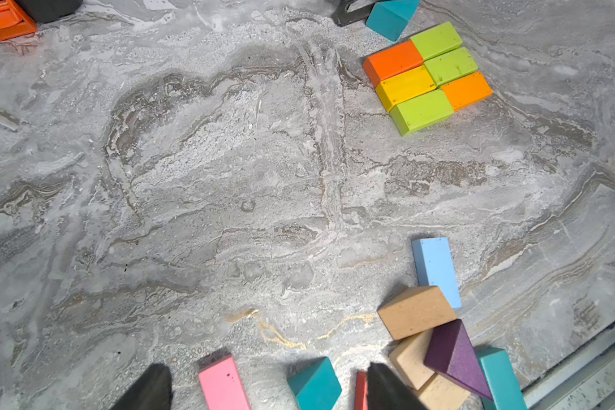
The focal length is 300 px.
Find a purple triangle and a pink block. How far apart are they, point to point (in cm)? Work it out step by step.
Purple triangle: at (451, 358), depth ~ 23.0 cm
Pink block: at (229, 406), depth ~ 23.1 cm
Offset across the image ~ 17.4 cm
Depth offset = 23.1 - 23.0 = 0.1 cm
Straight-line distance = sqrt(offset across the image**2 + depth offset**2) = sqrt(17.4**2 + 0.1**2) = 17.4 cm
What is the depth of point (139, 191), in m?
0.276
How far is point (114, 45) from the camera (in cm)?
30.7
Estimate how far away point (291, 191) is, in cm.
29.3
